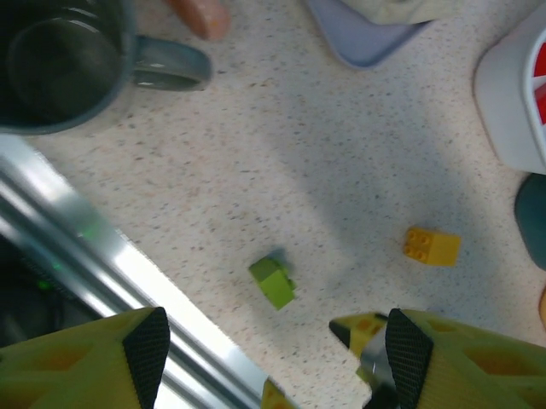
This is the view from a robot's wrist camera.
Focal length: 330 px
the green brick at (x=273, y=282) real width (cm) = 2.4
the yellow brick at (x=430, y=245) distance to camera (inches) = 12.6
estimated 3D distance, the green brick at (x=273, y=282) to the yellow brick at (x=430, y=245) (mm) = 164
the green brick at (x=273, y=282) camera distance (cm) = 26.2
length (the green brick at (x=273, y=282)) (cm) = 4.1
